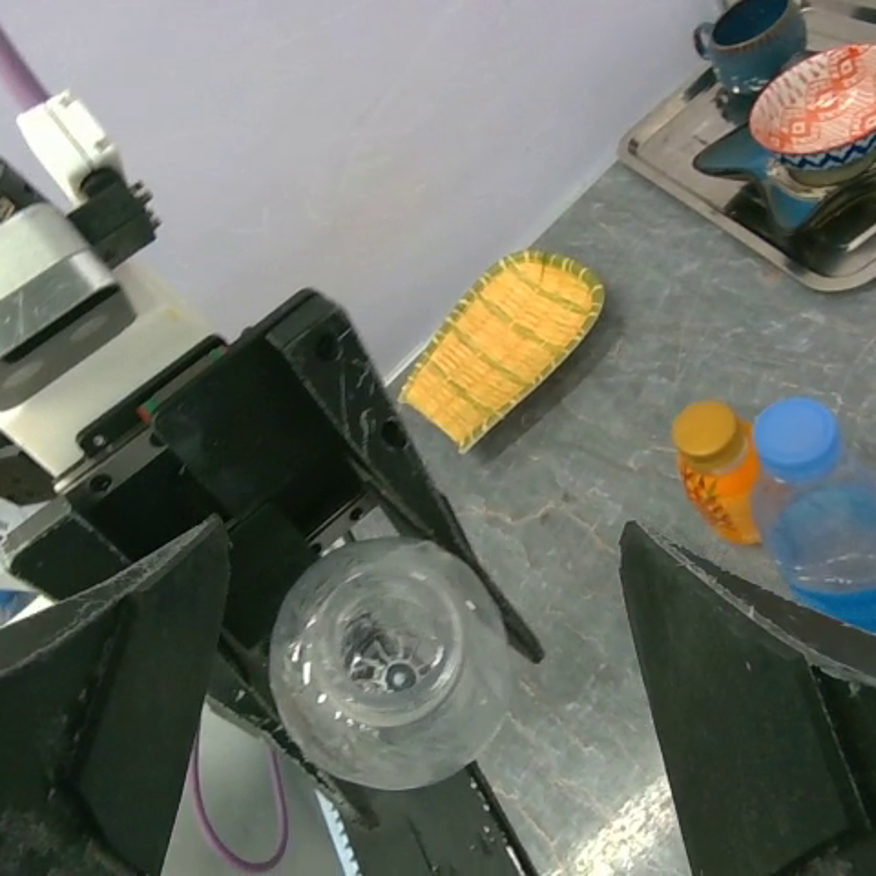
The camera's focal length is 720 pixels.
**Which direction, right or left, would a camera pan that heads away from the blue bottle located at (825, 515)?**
left

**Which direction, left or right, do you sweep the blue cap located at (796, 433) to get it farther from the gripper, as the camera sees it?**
right

